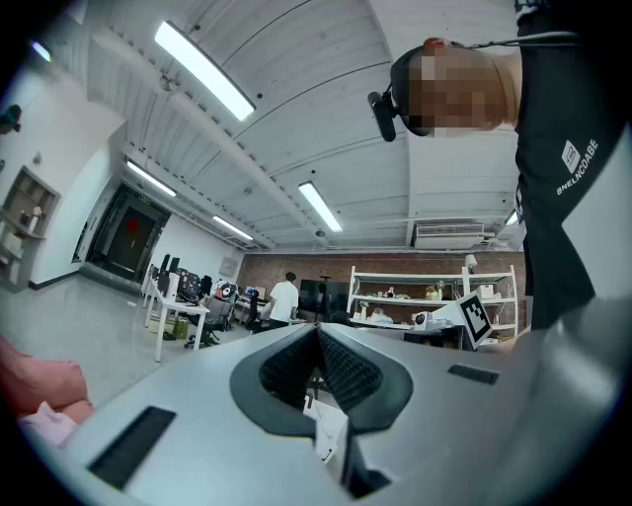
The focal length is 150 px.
### Which sits closer to the camera, pixel (436, 158) or pixel (340, 203), in this frame?
Pixel (436, 158).

### Distance from camera to pixel (419, 158): does it exceed 90 centimetres? (yes/no)
Yes.

### In this picture, how far from the camera is pixel (275, 173)? Round it. Write numbers in words.
Two hundred thirty centimetres.

### Distance from pixel (426, 161) to pixel (436, 158)? Round it. Write numbers in words.
Fifteen centimetres.

### From the viewpoint of this shot, is pixel (412, 158) under 300 centimetres away? (yes/no)
Yes.

